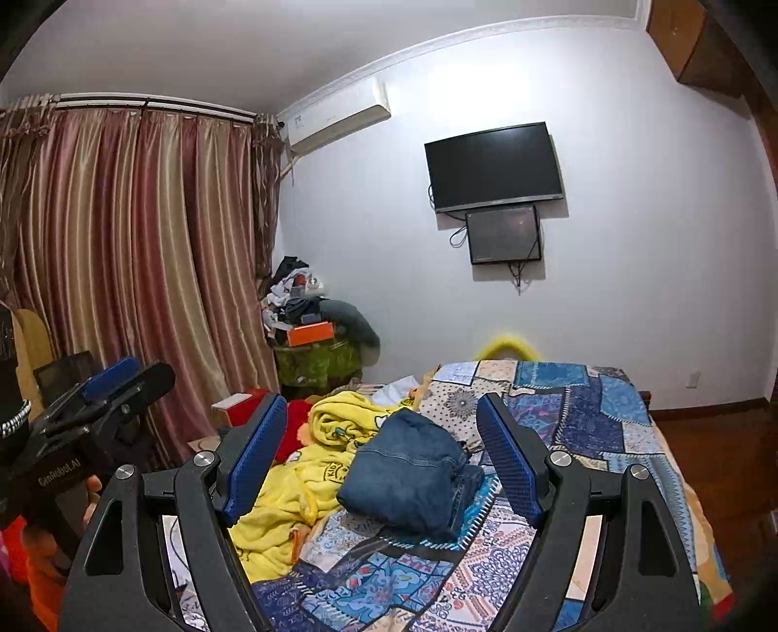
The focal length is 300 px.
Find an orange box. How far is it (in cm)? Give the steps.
Position in the image: (306, 334)
Opposite edges: (288, 338), (333, 328)
Apparent size = √((333 - 288)² + (338 - 328)²) = 46 px
Physical size ≈ 27.4 cm
Distance = focal length · physical size / apparent size = 300 · 27.4 / 46 = 178.7 cm
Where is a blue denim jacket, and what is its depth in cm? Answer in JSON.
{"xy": [412, 479], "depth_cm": 49.8}
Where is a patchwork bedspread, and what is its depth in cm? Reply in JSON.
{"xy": [360, 575], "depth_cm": 37.7}
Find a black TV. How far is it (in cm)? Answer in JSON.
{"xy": [506, 165], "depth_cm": 132.9}
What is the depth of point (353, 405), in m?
0.808
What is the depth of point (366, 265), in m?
1.989
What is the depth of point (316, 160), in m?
2.045
